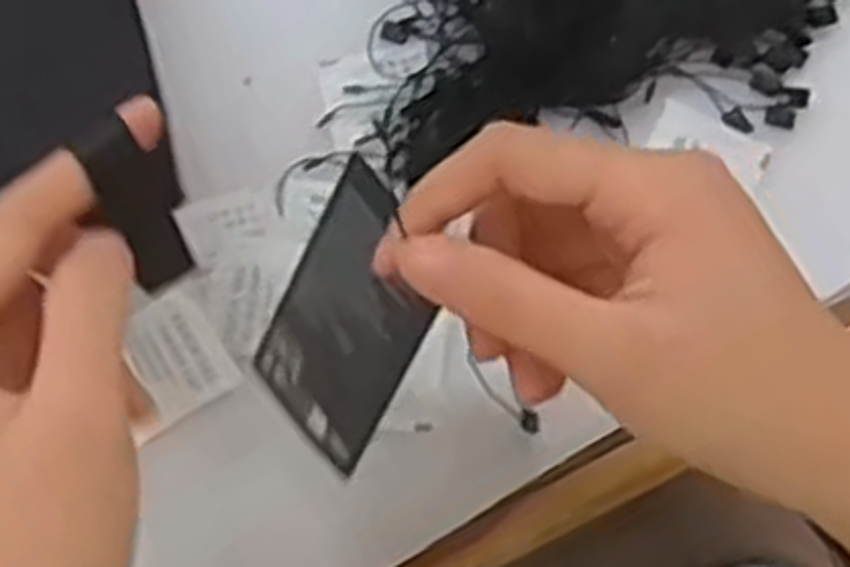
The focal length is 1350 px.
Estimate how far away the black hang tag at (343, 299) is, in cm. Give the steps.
Edges: (357, 155), (343, 477)
Real size ≈ 9.3 cm
Apparent size = √((357 − 343)² + (477 − 155)²) = 322 px
Depth = focal length × real size ÷ apparent size = 1350 × 9.3 ÷ 322 = 39.0 cm
